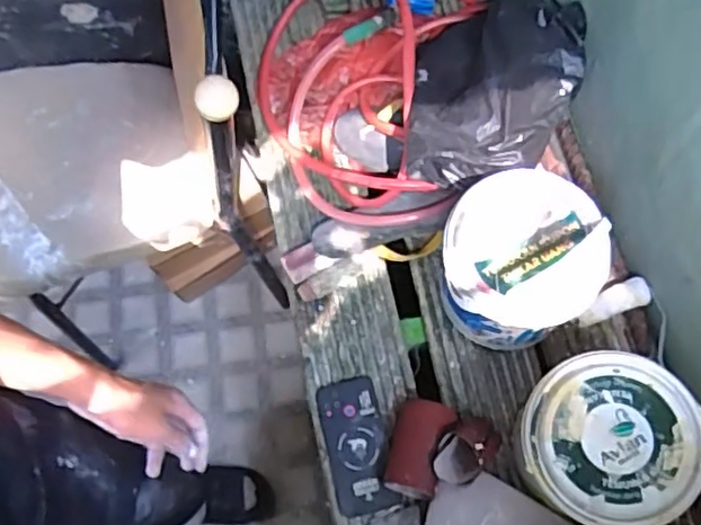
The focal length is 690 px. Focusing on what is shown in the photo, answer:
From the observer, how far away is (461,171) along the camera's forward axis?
865mm

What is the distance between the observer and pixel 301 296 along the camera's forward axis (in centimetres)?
96.3

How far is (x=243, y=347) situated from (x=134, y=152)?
55.5cm

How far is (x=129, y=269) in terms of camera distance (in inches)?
58.34

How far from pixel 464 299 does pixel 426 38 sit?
1.605 feet

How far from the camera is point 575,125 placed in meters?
1.00

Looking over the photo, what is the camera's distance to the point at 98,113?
1.08 metres

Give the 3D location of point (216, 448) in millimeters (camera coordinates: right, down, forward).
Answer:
(-273, 381, 1421)

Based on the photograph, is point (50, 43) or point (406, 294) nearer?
point (406, 294)

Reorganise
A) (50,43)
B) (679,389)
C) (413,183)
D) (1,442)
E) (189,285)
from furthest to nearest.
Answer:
(189,285) > (50,43) > (413,183) > (679,389) > (1,442)

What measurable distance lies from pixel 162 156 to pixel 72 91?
6.96 inches

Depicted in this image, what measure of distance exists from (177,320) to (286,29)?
69.5cm

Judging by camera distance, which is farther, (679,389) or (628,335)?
(628,335)

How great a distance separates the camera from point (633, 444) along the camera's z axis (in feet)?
2.31

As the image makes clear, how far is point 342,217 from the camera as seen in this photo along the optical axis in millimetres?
962

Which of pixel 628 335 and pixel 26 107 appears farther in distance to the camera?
pixel 26 107

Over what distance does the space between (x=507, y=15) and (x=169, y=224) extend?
1.846 feet

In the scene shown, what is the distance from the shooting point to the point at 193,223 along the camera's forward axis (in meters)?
1.07

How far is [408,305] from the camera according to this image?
98.7 centimetres

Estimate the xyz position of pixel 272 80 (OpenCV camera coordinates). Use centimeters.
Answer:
(-12.0, -27.8, 106.3)

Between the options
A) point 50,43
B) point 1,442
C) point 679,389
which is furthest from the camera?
point 50,43

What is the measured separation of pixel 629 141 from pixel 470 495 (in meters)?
0.48

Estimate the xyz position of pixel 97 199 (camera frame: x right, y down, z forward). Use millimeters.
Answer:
(-378, -94, 1045)
